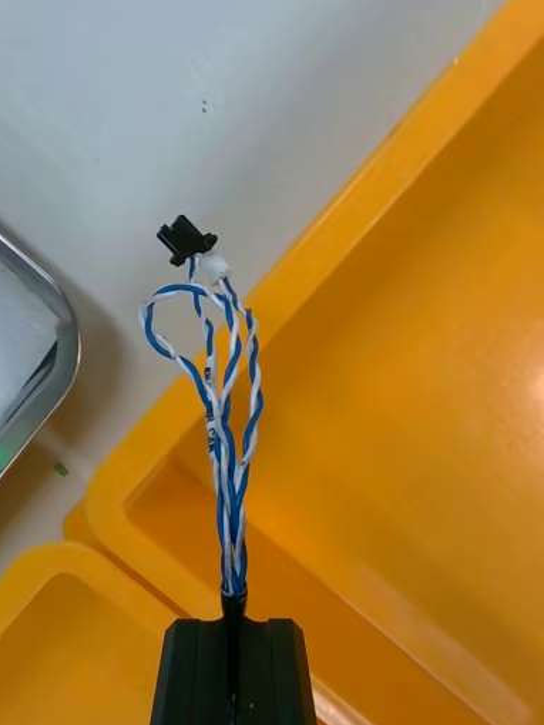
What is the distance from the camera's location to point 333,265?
0.658 ft

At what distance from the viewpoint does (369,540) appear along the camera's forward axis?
0.287 m

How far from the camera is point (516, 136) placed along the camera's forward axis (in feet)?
0.815

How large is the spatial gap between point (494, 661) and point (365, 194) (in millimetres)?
253

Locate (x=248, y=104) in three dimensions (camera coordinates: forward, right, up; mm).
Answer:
(248, -11, 114)

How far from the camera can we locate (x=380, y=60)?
0.801ft

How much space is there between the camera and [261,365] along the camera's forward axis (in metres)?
0.270

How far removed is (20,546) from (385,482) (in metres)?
0.197

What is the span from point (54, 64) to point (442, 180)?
181 mm

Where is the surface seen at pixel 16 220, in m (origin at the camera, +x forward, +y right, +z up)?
(0.260, -0.122, 0.068)

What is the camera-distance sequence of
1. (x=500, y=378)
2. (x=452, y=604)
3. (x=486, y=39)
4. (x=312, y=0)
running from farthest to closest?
(x=452, y=604), (x=500, y=378), (x=312, y=0), (x=486, y=39)

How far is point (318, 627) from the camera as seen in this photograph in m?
0.262

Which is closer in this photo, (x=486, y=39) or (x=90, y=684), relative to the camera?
(x=486, y=39)

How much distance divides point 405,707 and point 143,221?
0.840 ft

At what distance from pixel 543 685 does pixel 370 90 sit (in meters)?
0.310

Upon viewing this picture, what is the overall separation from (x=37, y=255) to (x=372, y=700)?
254 mm

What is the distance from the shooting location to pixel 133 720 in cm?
31.3

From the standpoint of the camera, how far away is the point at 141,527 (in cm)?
22.1

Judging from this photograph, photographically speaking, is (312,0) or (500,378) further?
(500,378)

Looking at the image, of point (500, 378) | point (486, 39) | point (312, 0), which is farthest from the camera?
point (500, 378)

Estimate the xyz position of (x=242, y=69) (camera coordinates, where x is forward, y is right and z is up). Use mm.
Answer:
(245, -13, 129)

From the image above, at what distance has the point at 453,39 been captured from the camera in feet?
0.794
